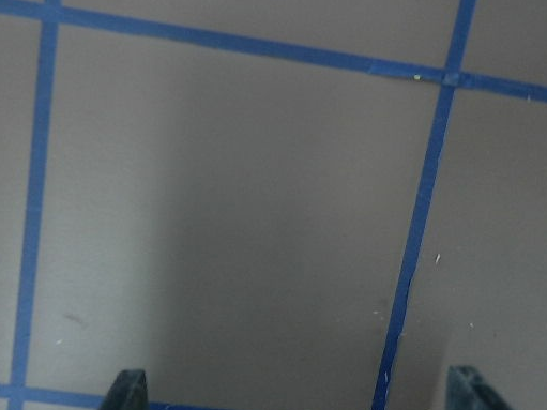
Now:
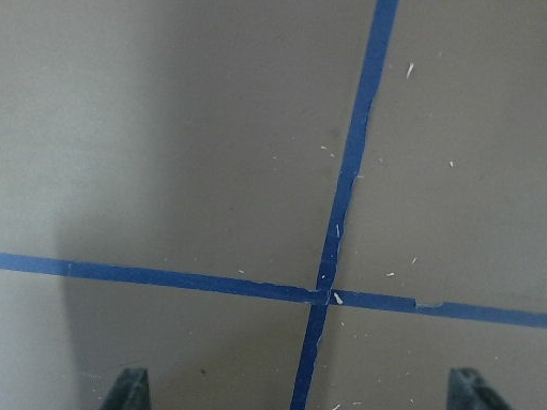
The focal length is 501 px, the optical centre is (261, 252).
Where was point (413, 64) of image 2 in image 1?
[439, 255]
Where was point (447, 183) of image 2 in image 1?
[469, 340]
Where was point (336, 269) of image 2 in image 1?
[385, 409]
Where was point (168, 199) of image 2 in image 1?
[253, 352]
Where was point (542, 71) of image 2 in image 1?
[530, 260]
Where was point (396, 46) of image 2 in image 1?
[426, 243]
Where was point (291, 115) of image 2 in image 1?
[351, 289]
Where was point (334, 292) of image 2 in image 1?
out of view
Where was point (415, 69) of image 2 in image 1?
[441, 258]
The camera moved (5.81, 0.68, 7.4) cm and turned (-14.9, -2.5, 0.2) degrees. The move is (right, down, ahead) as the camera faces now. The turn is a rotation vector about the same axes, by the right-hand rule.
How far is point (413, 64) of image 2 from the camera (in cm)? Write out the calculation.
Match in image 1: (439, 255)
Lens distortion: small
With the camera's turn undone = (439, 255) rotated by (14.9, 2.5, -0.2) degrees = (470, 120)
Shift in x = 470 − 413 = 57 px
Pixels from centre = 470 − 261 = 209 px
Depth = (focal length × move right − pixels from centre × move ahead) / shift = (501 × 5.81 − 209 × 7.4) / 57 = (2910.81 − 1546.6) / 57 = 1364.21 / 57 = 23.9 cm
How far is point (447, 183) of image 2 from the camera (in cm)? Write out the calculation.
Match in image 1: (469, 340)
Lens distortion: small
With the camera's turn undone = (469, 340) rotated by (14.9, 2.5, -0.2) degrees = (493, 208)
Shift in x = 493 − 447 = 46 px
Pixels from centre = 493 − 261 = 232 px
Depth = (focal length × move right − pixels from centre × move ahead) / shift = (501 × 5.81 − 232 × 7.4) / 46 = (2910.81 − 1716.8) / 46 = 1194.01 / 46 = 26.0 cm
